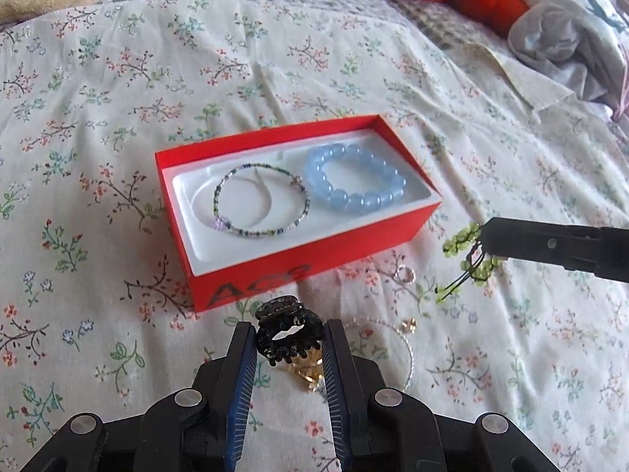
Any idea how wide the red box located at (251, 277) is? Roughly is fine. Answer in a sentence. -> To grasp the red box located at (251, 277), the gripper must open about 11cm.
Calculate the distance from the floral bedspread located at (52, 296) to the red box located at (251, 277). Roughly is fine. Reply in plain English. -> Straight-line distance, the floral bedspread located at (52, 296) to the red box located at (251, 277): 14cm.
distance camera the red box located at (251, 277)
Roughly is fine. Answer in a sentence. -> The z-distance from the camera to the red box located at (251, 277) is 20cm.
